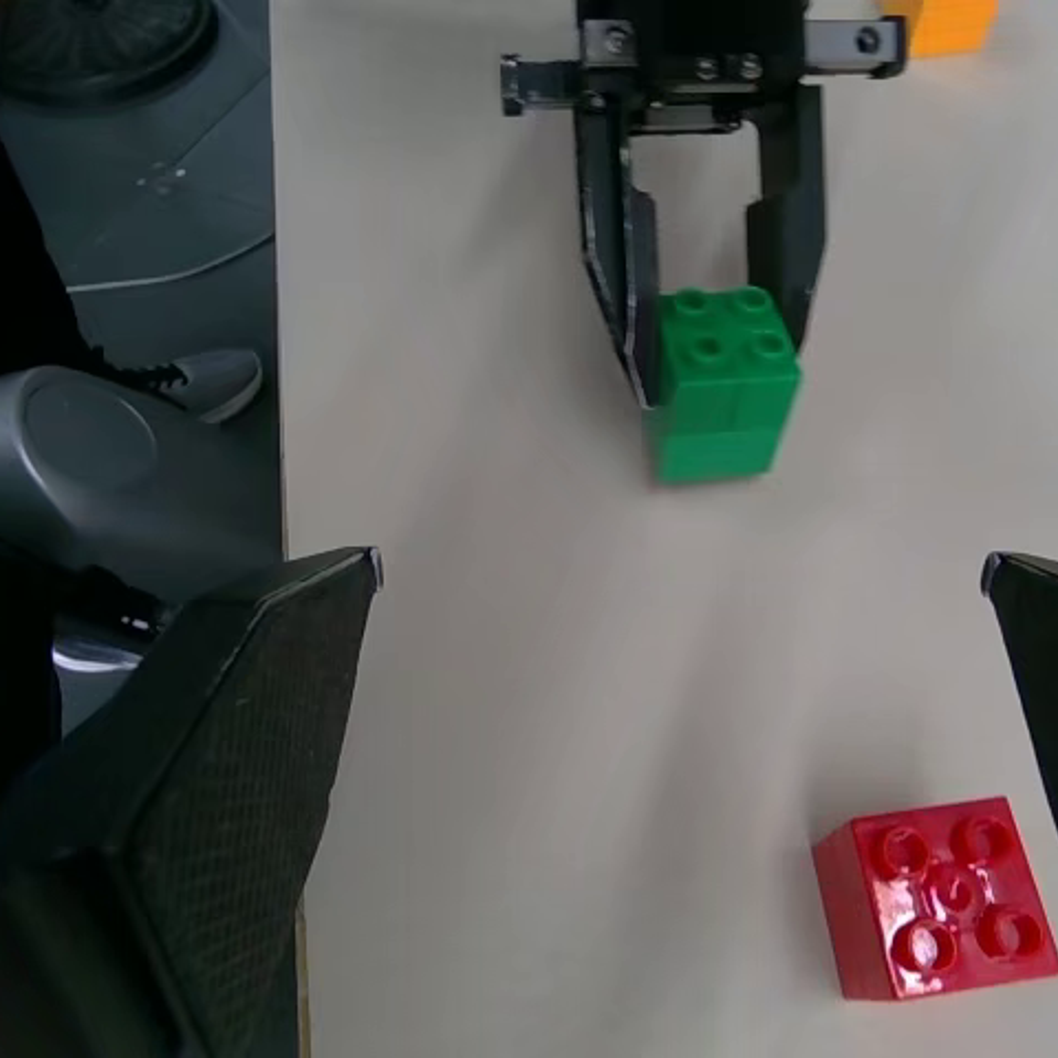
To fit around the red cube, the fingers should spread 4.0 cm.
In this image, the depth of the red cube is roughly 16.1 cm.
